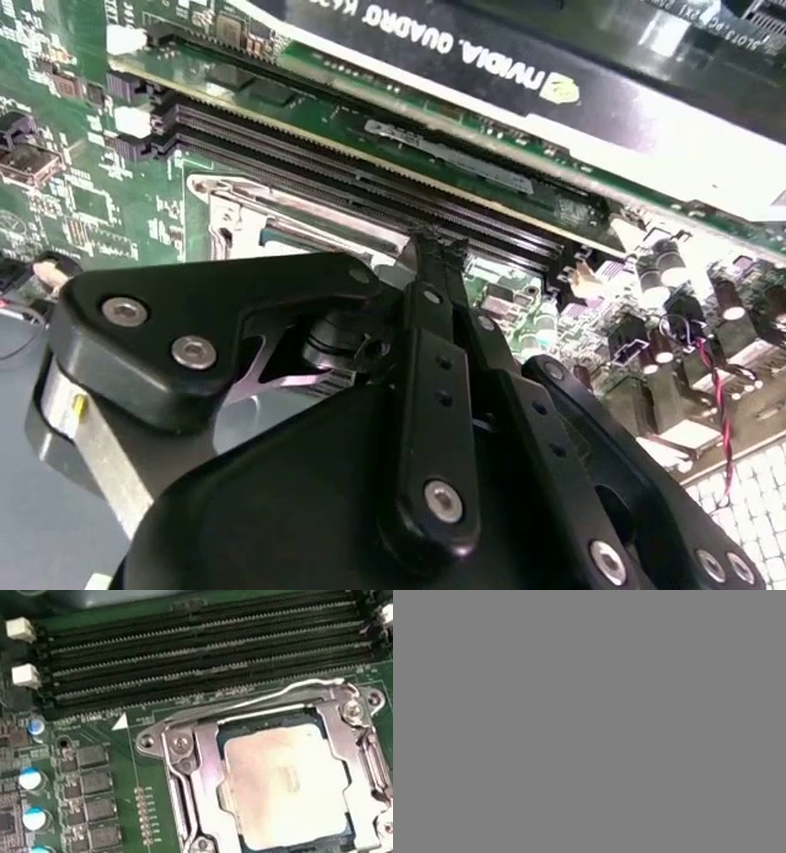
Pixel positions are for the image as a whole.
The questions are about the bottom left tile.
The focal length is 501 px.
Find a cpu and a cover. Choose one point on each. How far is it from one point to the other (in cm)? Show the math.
Cpu: at (284, 785), depth ~ 18.5 cm
Cover: at (197, 799), depth ~ 18.5 cm
Gap in the image plane ~ 3.2 cm
Depth gap = 18.5 - 18.5 = 0.0 cm
Distance = sqrt(gap in the image plane**2 + depth gap**2) = sqrt(3.2**2 + 0.0**2) = 3.2 cm
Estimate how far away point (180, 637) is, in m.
0.207
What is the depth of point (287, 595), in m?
0.215
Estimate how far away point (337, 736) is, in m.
0.192
